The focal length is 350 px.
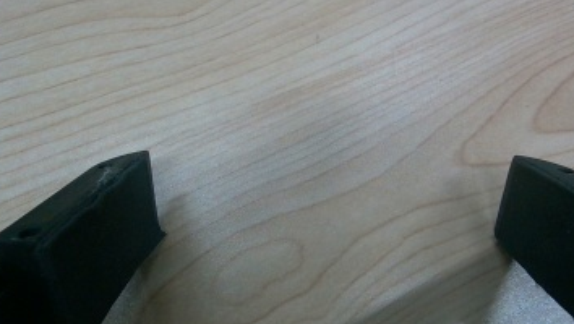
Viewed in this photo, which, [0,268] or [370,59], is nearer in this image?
[0,268]

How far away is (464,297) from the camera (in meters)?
0.088

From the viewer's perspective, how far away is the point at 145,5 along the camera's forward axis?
0.130 meters

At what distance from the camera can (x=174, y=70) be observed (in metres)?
0.118

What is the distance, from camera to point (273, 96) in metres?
0.114

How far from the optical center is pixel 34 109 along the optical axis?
0.113 metres

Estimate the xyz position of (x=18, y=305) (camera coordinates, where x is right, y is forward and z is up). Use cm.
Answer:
(-4.2, 5.6, -2.3)

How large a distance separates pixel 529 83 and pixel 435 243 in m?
0.066

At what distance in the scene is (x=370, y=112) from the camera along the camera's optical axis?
4.35 inches

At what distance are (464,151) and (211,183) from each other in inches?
2.98

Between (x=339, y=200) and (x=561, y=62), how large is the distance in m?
0.093

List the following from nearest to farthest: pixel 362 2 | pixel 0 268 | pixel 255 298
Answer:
pixel 0 268
pixel 255 298
pixel 362 2

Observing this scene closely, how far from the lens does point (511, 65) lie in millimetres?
117

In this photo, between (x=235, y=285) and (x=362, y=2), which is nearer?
(x=235, y=285)

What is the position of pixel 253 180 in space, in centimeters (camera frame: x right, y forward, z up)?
(-1.0, 10.2, -0.5)

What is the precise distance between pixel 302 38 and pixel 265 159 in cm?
4.8

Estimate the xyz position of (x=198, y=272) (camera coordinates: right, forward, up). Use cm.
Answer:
(-2.3, 9.2, -2.9)

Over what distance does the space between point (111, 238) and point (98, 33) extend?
90mm

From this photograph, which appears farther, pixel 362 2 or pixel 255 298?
pixel 362 2

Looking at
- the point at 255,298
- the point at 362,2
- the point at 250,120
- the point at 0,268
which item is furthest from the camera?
the point at 362,2

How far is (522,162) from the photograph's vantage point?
0.249 feet

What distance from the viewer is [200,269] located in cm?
9.2

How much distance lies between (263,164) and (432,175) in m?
0.049
